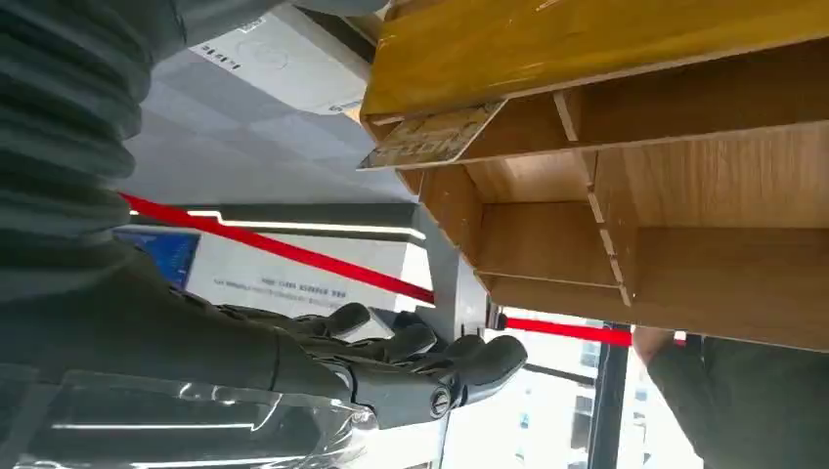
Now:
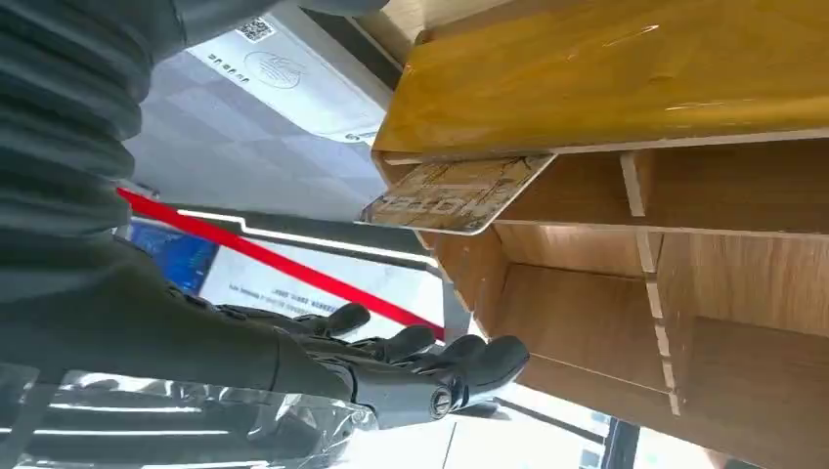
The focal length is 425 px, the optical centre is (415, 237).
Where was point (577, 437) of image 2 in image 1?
[571, 383]
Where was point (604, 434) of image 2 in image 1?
[595, 374]
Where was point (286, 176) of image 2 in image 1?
[259, 163]
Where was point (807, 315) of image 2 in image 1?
[718, 211]
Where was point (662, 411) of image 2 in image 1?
[616, 305]
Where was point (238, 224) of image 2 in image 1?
[214, 217]
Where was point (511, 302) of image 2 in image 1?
[489, 237]
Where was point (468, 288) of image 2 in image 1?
[452, 227]
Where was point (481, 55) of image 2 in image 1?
[441, 26]
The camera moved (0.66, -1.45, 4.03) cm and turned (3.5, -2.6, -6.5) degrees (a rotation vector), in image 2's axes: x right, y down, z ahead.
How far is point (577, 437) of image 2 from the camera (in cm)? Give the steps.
Same point in image 1: (571, 383)
Lens distortion: small
Corrected for the turn = (571, 383) rotated by (-3.5, 2.6, 6.5) degrees = (578, 434)
Disparity in y = 434 − 437 = -3 px, too small to triangulate
Depth by eye ≈ 311.0 cm
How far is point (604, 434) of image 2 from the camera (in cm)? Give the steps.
Same point in image 1: (595, 374)
Lens distortion: small
Corrected for the turn = (595, 374) rotated by (-3.5, 2.6, 6.5) degrees = (604, 428)
Disparity in y = 428 − 434 = -6 px, too small to triangulate
Depth by eye ≈ 302.7 cm
